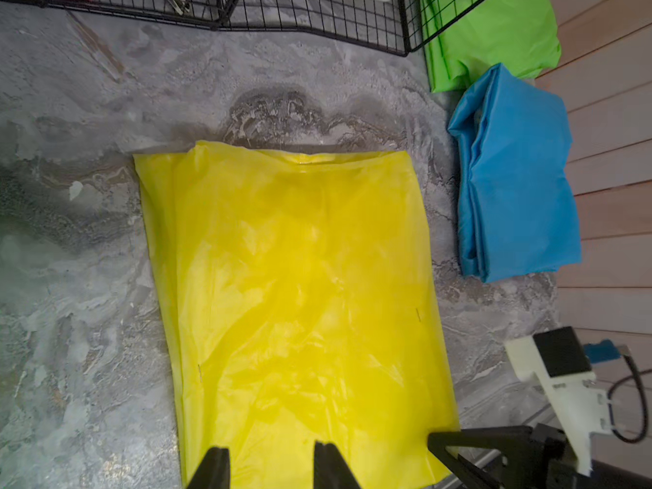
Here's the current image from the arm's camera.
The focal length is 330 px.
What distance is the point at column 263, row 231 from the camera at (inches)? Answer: That's 9.2in.
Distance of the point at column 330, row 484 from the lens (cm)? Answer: Approximately 7.3cm.
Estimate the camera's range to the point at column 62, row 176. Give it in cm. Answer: The point at column 62, row 176 sits about 18.8cm away.
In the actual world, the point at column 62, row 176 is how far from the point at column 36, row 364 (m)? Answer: Roughly 0.112m.
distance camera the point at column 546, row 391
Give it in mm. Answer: Depth: 259mm.
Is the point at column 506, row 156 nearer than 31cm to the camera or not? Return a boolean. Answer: false
